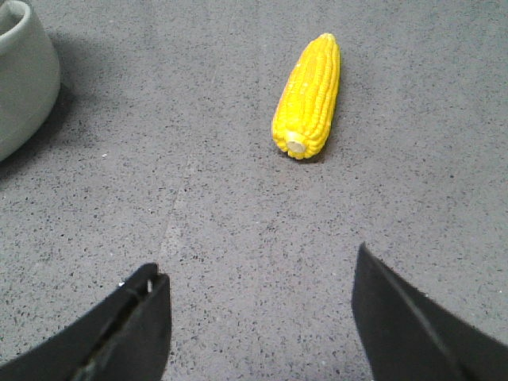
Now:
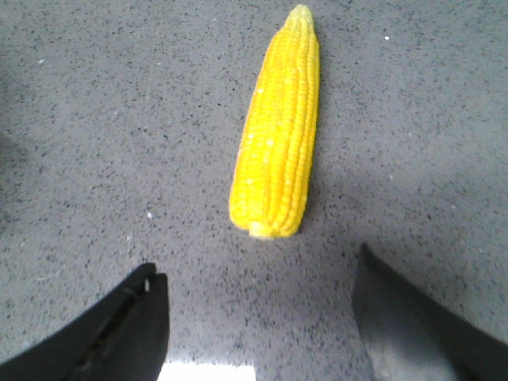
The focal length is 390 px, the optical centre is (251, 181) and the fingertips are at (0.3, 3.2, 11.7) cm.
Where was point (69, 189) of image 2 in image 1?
[147, 126]
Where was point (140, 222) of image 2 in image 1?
[199, 148]
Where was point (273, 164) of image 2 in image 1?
[307, 95]
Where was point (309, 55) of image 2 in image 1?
[334, 51]
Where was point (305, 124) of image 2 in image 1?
[331, 82]
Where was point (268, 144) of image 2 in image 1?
[304, 85]
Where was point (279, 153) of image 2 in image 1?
[311, 91]
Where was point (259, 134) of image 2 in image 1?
[297, 82]
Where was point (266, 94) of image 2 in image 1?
[303, 65]
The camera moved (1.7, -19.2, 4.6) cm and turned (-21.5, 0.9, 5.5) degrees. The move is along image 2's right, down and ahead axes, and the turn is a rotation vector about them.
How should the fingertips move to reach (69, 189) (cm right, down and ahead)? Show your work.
Same point in image 1: (147, 126)
Lens distortion: small
With the camera's turn undone = (147, 126) rotated by (21.5, -0.9, -5.5) degrees = (113, -27)
Parallax in y = -27 − 189 = -216 px
Pixels from centre = -27 − 181 = -208 px
Depth = (focal length × move down − pixels from centre × move ahead) ÷ parallax = (390 × (-19.2) − (-208) × 4.6) ÷ (-216) = (-7488 − (-956.8)) ÷ (-216) = -6531.2 ÷ (-216) = 30.2 cm
Right of the camera = (x − centre x) × depth ÷ focal length = (69 − 251) × 30.2 ÷ 390 = -14.1 cm
Down from the camera = (y − centre y) × depth ÷ focal length = (189 − 181) × 30.2 ÷ 390 = 0.6 cm
Offset = (right, down, depth) − fingertips = (-14.1, 0.6, 30.2) − (0.3, 3.2, 11.7) = (-14.4, -2.6, 18.5) cm
Between the fingers? no
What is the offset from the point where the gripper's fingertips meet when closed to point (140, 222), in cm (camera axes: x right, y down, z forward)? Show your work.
Same point in image 1: (199, 148)
Lens distortion: small
With the camera's turn undone = (199, 148) rotated by (21.5, -0.9, -5.5) degrees = (176, -6)
Parallax in y = -6 − 222 = -228 px
Pixels from centre = -6 − 181 = -187 px
Depth = (focal length × move down − pixels from centre × move ahead) ÷ parallax = (390 × (-19.2) − (-187) × 4.6) ÷ (-228) = (-7488 − (-860.2)) ÷ (-228) = -6627.8 ÷ (-228) = 29.1 cm
Right of the camera = (x − centre x) × depth ÷ focal length = (140 − 251) × 29.1 ÷ 390 = -8.3 cm
Down from the camera = (y − centre y) × depth ÷ focal length = (222 − 181) × 29.1 ÷ 390 = 3.1 cm
Offset = (right, down, depth) − fingertips = (-8.3, 3.1, 29.1) − (0.3, 3.2, 11.7) = (-8.6, -0.1, 17.4) cm
Between the fingers? no
